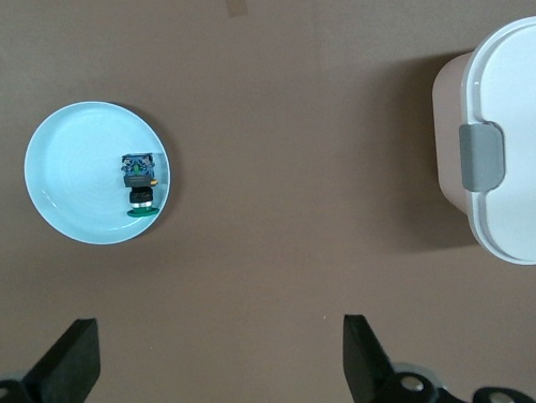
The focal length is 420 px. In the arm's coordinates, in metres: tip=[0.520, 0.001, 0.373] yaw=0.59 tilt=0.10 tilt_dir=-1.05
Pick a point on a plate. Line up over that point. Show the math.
Plate: pixel (78, 191)
Going straight down, the gripper lands at: (243, 159)
Error right in the image ≈ -0.218 m
Error up in the image ≈ -0.037 m
Image right, in the arm's axes = (cos(yaw), sin(yaw)) = (cos(0.59), sin(0.59)) = (0.831, 0.556)
Image up, in the arm's axes = (-sin(yaw), cos(yaw)) = (-0.556, 0.831)
Move = error right × image right + error up × image up = -0.218 × (0.831, 0.556) + (-0.037) × (-0.556, 0.831) = (-0.161, -0.152) m
Target = tip + move = (0.520, 0.001) + (-0.161, -0.152) = (0.359, -0.151) m
Distance to move = √((-0.161)² + (-0.152)²) = 0.221 m
Lined up before moving (within 0.02 m)? 0.221 ≥ 0.02, so no
